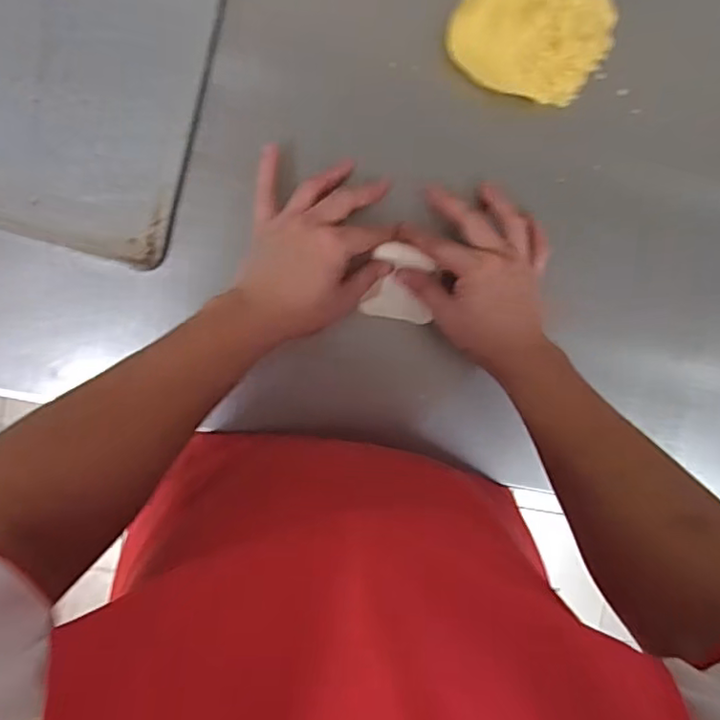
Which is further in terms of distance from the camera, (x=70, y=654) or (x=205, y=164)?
(x=205, y=164)

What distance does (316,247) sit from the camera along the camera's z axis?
0.44 meters

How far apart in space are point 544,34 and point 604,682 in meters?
0.47

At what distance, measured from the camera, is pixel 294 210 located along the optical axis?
0.47m

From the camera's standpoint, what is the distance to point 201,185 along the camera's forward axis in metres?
0.50

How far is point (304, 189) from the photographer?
18.87 inches

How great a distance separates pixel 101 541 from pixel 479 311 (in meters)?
0.31

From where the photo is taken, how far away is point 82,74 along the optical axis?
1.602 feet

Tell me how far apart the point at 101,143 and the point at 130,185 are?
0.04 meters

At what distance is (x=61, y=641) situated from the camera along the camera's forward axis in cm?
21.4

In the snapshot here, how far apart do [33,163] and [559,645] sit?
520 mm

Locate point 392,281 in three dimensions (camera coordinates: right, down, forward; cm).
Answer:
(2.9, -7.0, 52.1)

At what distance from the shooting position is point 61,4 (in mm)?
485

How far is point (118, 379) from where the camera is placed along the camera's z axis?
35.9cm

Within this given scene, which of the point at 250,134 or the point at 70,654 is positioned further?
the point at 250,134

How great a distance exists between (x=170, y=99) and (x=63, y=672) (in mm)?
443

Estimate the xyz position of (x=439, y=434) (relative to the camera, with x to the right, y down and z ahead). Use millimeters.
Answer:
(75, 71, 552)

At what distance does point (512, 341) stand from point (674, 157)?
45.2 centimetres

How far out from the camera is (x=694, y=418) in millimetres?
552

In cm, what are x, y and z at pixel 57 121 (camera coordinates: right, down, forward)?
(-25.3, -19.9, 49.1)
